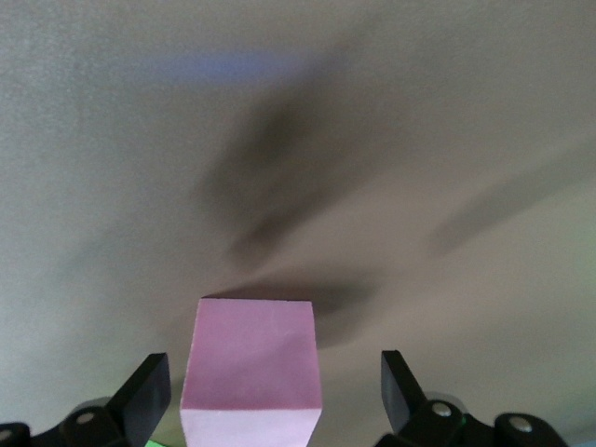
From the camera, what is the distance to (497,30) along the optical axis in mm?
115

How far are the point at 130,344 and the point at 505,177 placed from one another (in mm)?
224

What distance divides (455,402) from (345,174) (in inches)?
11.36

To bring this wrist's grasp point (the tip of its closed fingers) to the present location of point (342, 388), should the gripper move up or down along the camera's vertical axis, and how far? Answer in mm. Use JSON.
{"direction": "down", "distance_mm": 73}

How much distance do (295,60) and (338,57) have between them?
0.01 metres

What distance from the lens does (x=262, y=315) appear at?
0.19 metres

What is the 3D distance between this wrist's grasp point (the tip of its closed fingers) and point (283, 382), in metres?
0.01

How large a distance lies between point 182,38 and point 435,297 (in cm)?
18.6

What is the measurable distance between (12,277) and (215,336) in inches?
4.01

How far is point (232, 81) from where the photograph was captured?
0.12 meters

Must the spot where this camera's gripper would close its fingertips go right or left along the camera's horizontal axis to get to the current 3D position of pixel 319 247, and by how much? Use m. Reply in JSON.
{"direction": "right", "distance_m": 0.020}

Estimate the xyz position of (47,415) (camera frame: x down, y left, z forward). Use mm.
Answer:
(148, 197, 278)

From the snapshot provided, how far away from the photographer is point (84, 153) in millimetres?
132

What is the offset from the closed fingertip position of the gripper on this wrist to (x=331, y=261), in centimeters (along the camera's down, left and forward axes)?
(-4.1, -2.7, 2.1)

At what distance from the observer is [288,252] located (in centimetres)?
17.7

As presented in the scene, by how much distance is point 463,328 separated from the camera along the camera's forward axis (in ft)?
0.80

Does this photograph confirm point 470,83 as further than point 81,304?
No

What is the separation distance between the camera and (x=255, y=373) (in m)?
0.17

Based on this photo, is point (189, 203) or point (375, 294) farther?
point (375, 294)

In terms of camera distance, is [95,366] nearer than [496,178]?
No

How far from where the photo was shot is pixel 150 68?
0.11 metres

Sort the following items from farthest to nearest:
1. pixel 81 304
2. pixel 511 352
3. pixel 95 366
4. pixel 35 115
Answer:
pixel 511 352 → pixel 95 366 → pixel 81 304 → pixel 35 115

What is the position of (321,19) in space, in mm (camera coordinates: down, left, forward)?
(-63, -7, 109)

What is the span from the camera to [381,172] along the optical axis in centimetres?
15.0

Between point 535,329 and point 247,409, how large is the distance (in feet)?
0.70

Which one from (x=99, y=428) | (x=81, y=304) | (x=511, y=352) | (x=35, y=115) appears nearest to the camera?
(x=99, y=428)

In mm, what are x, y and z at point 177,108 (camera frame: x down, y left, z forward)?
(-40, 42, 124)
